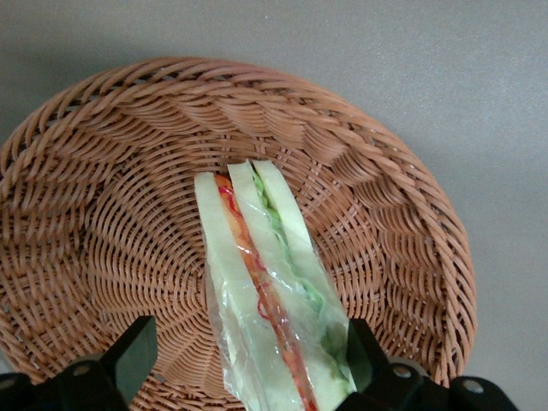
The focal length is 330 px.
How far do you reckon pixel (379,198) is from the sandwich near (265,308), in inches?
I'd say 3.3 in.
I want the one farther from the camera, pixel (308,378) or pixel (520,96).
I'd go with pixel (520,96).
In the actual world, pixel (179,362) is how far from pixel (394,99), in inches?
Estimated: 9.6 in.
